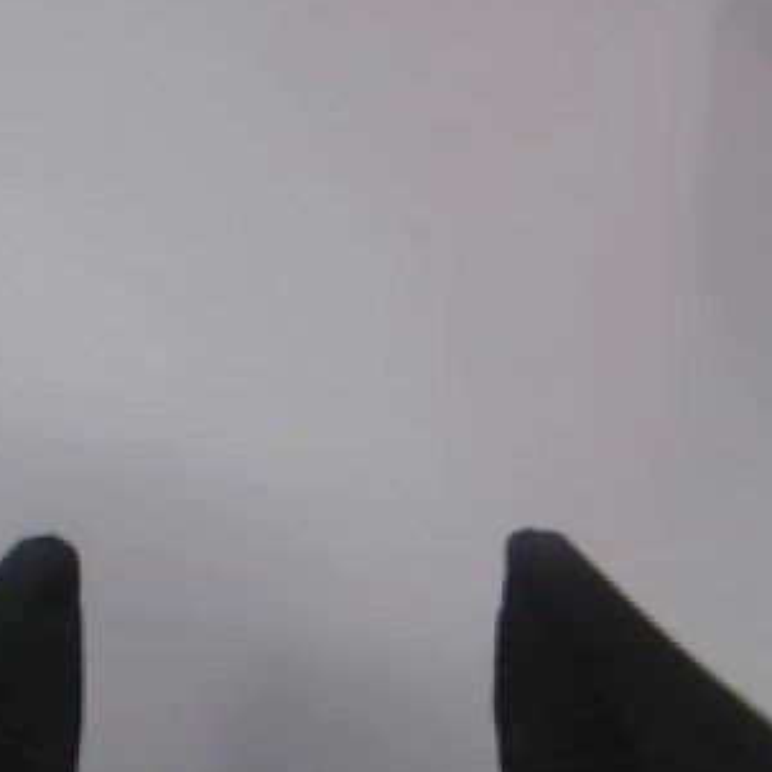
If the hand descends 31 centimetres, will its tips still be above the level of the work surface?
No
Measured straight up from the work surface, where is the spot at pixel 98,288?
~0.0 centimetres
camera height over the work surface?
~30.3 centimetres
